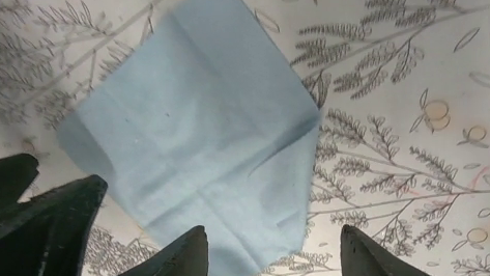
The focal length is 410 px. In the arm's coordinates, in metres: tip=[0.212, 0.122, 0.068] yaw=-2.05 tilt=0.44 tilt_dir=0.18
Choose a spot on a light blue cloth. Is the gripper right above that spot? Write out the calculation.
Light blue cloth: pixel (200, 132)
Where the gripper would land: (306, 164)
Error right in the picture: about -0.055 m
Error up in the picture: about 0.012 m
Picture right, in the arm's axes = (cos(yaw), sin(yaw)) = (cos(-2.05), sin(-2.05)) = (-0.461, -0.887)
Picture up, in the arm's axes = (-sin(yaw), cos(yaw)) = (0.887, -0.461)
Move = error right * picture right + error up * picture up = -0.055 * (-0.461, -0.887) + 0.012 * (0.887, -0.461) = (0.036, 0.043) m
Goal = tip + move = (0.212, 0.122) + (0.036, 0.043) = (0.248, 0.165) m
Length of the move = sqrt(0.036^2 + 0.043^2) = 0.056 m
Lined up (within 0.02 m)? 0.056 >= 0.02, so no
